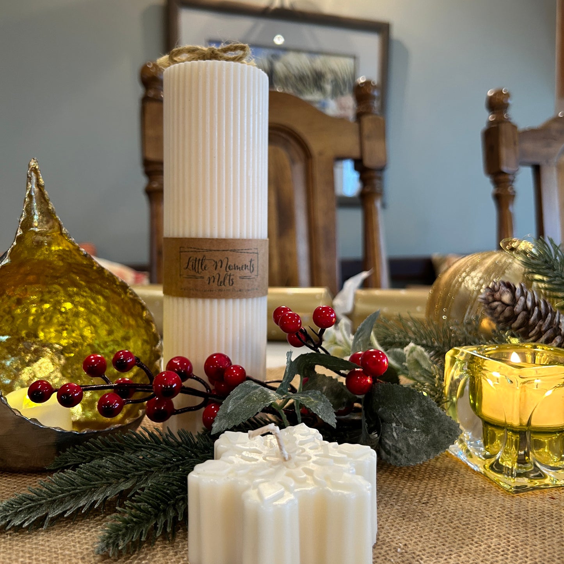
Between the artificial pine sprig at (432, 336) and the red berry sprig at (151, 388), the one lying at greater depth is the artificial pine sprig.
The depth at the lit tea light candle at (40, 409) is 408 mm.
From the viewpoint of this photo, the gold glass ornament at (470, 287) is 500 mm away.
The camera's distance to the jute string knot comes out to 438 mm.
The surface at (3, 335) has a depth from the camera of 440 mm.
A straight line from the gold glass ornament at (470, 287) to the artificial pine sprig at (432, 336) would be 43 mm long.
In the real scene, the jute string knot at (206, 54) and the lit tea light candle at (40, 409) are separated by 204 mm, point to point.
